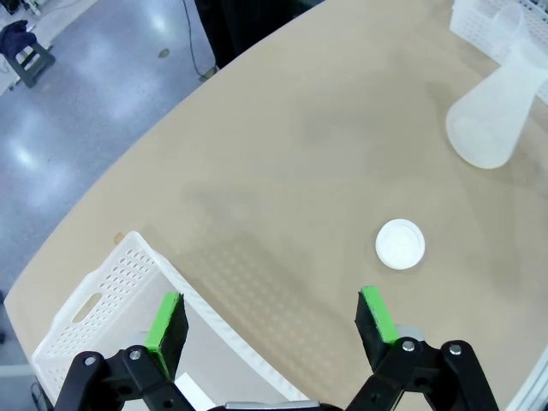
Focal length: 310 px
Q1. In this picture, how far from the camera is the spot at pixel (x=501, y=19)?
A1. 35.2 centimetres.

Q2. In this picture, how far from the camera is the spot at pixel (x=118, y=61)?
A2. 174.9 centimetres.

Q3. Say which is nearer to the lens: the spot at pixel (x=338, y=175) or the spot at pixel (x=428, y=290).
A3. The spot at pixel (x=428, y=290).

